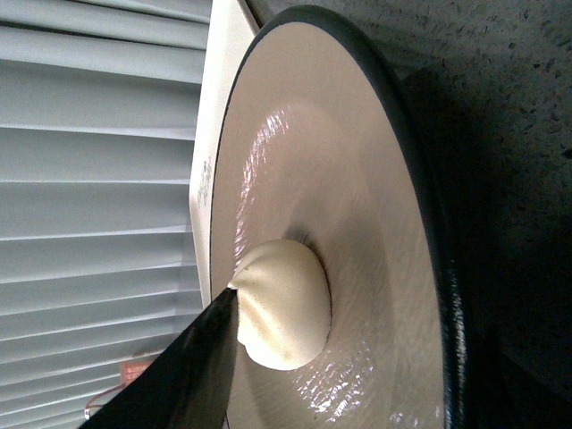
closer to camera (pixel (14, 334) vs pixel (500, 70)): pixel (500, 70)
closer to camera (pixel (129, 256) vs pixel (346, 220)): pixel (346, 220)
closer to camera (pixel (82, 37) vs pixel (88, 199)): pixel (82, 37)
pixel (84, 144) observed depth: 24.1 inches
